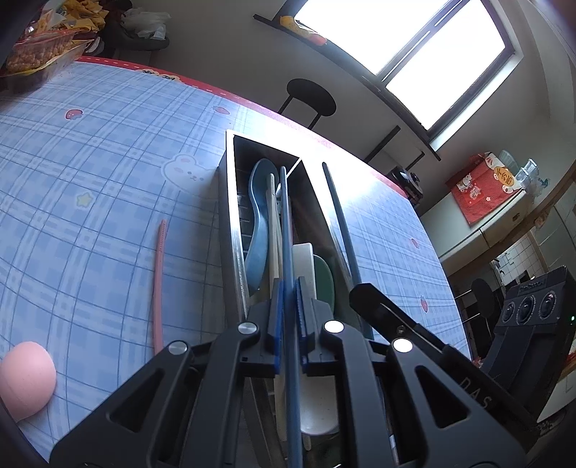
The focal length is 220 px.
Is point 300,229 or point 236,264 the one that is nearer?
point 236,264

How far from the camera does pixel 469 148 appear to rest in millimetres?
1263

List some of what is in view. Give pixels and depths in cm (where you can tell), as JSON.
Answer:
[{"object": "pink chopstick", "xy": [158, 281], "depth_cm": 12.3}, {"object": "black stool", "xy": [309, 100], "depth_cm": 86.4}, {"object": "long metal utensil box", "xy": [230, 223], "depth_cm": 13.7}, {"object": "blue chopstick", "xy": [284, 223], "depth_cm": 14.8}, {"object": "pink spoon", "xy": [25, 377]}]

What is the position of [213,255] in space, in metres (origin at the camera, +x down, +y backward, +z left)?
(0.019, -0.160, 0.056)

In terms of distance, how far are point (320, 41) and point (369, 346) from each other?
116.2cm

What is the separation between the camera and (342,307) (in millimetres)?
161

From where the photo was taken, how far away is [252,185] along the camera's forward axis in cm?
20.1

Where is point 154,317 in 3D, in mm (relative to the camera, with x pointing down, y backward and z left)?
(52, -109, 81)

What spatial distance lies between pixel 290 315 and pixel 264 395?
43mm

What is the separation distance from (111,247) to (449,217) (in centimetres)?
192.6

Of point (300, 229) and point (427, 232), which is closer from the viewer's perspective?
point (300, 229)

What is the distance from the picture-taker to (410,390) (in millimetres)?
44

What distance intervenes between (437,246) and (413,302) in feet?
5.09

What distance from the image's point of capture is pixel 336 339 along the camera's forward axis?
72mm

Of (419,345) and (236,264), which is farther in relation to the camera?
(236,264)

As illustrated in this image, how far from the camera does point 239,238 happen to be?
0.430 feet

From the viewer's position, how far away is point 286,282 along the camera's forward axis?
117 millimetres

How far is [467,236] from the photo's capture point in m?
1.25
